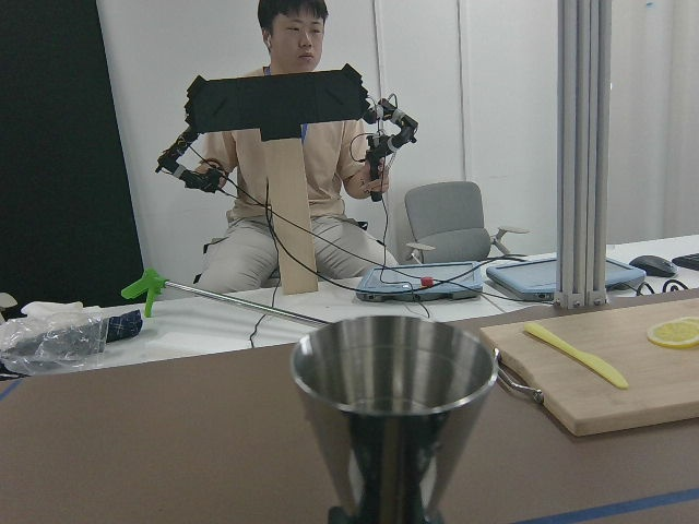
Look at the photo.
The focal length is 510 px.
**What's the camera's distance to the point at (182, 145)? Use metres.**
1.327 m

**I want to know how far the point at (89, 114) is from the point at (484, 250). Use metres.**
1.953 m

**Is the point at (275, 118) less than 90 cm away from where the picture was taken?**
no

